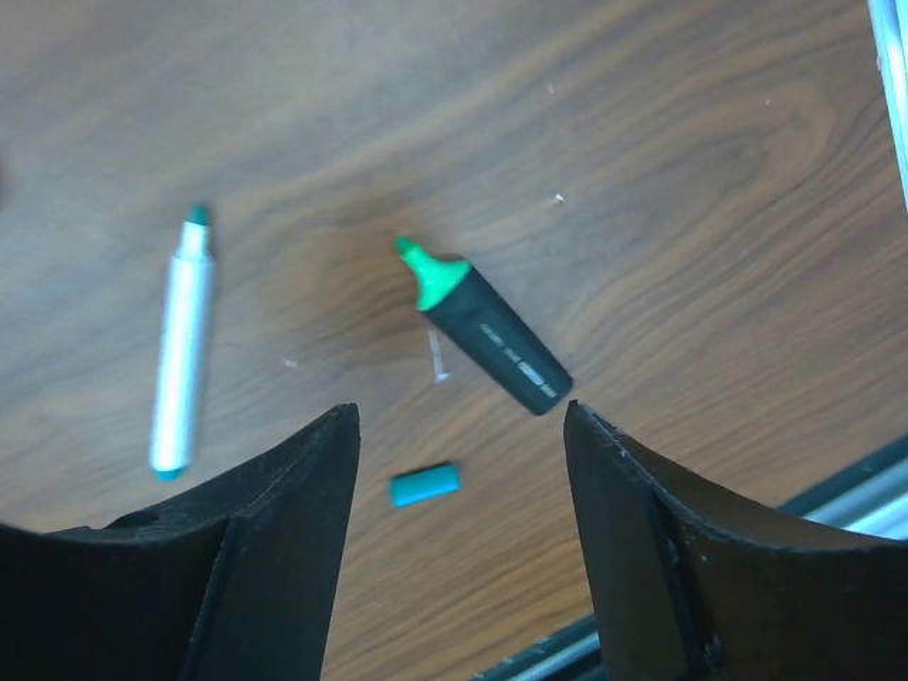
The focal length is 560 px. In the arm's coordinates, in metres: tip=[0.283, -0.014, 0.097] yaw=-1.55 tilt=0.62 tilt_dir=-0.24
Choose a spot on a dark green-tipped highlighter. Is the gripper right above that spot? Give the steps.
Dark green-tipped highlighter: at (490, 329)
Spot straight below the gripper: (425, 332)
Gap right in the picture ≈ 0.025 m
Gap up in the picture ≈ 0.003 m
Picture right, in the arm's axes = (cos(yaw), sin(yaw)) = (cos(-1.55), sin(-1.55)) = (0.021, -1.000)
Picture up, in the arm's axes = (-sin(yaw), cos(yaw)) = (1.000, 0.021)
Move = gap right * picture right + gap up * picture up = 0.025 * (0.021, -1.000) + 0.003 * (1.000, 0.021) = (0.004, -0.025) m
Goal = tip + move = (0.283, -0.014) + (0.004, -0.025) = (0.287, -0.039) m
Distance to move = sqrt(0.004^2 + (-0.025)^2) = 0.025 m
Lined up (within 0.02 m)? 0.025 >= 0.02, so no
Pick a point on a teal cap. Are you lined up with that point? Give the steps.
Teal cap: at (426, 484)
Spot straight below the gripper: (425, 332)
Gap right in the picture ≈ -0.001 m
Gap up in the picture ≈ -0.069 m
Picture right, in the arm's axes = (cos(yaw), sin(yaw)) = (cos(-1.55), sin(-1.55)) = (0.021, -1.000)
Picture up, in the arm's axes = (-sin(yaw), cos(yaw)) = (1.000, 0.021)
Move = gap right * picture right + gap up * picture up = -0.001 * (0.021, -1.000) + (-0.069) * (1.000, 0.021) = (-0.069, 0.000) m
Goal = tip + move = (0.283, -0.014) + (-0.069, 0.000) = (0.214, -0.014) m
Distance to move = sqrt((-0.069)^2 + 0.000^2) = 0.069 m
Lined up (within 0.02 m)? 0.069 >= 0.02, so no
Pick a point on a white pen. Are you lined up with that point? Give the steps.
White pen: at (180, 345)
Spot straight below the gripper: (425, 332)
Gap right in the picture ≈ -0.094 m
Gap up in the picture ≈ 0.002 m
Picture right, in the arm's axes = (cos(yaw), sin(yaw)) = (cos(-1.55), sin(-1.55)) = (0.021, -1.000)
Picture up, in the arm's axes = (-sin(yaw), cos(yaw)) = (1.000, 0.021)
Move = gap right * picture right + gap up * picture up = -0.094 * (0.021, -1.000) + 0.002 * (1.000, 0.021) = (0.000, 0.094) m
Goal = tip + move = (0.283, -0.014) + (0.000, 0.094) = (0.283, 0.080) m
Distance to move = sqrt(0.000^2 + 0.094^2) = 0.094 m
Lined up (within 0.02 m)? 0.094 >= 0.02, so no
